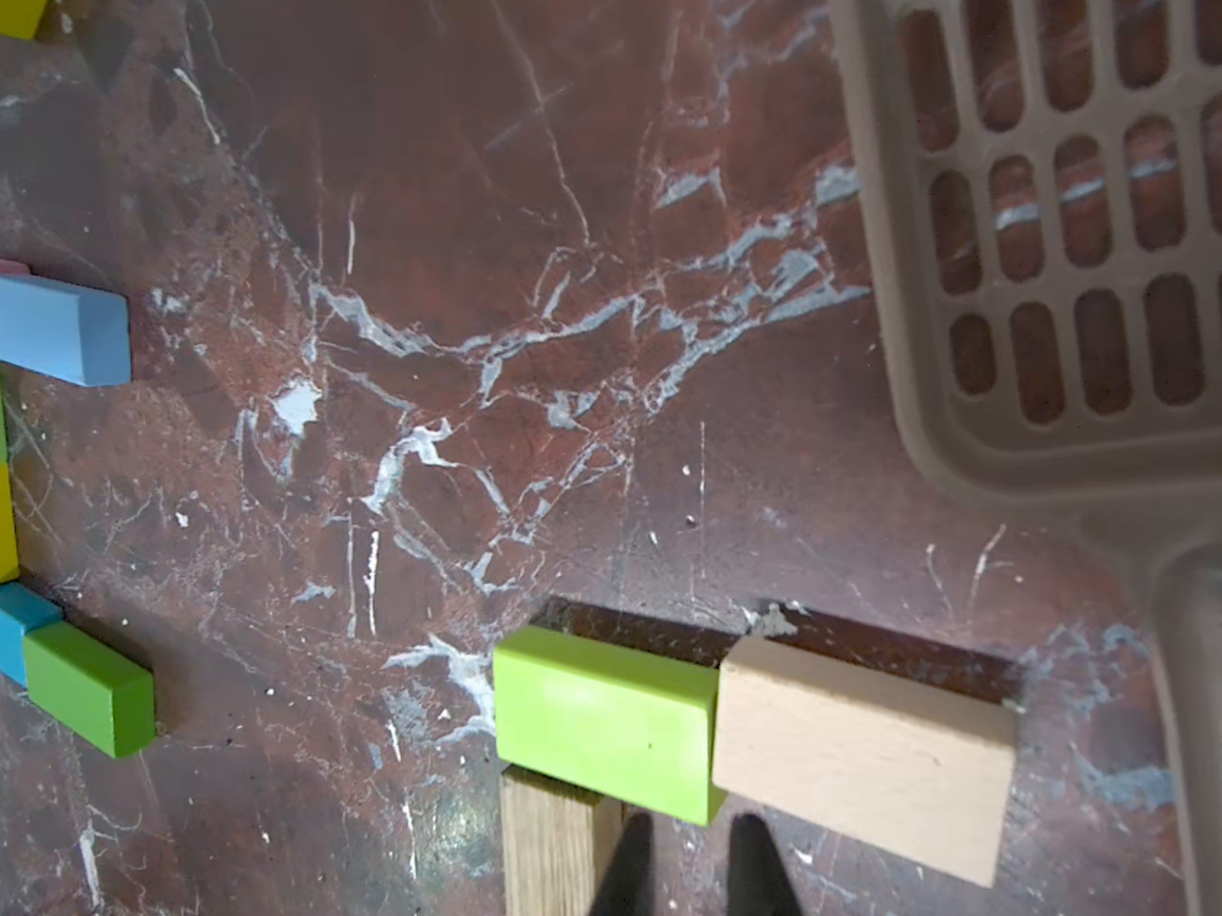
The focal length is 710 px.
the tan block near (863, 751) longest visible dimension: 0.059 m
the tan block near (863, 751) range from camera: 0.145 m
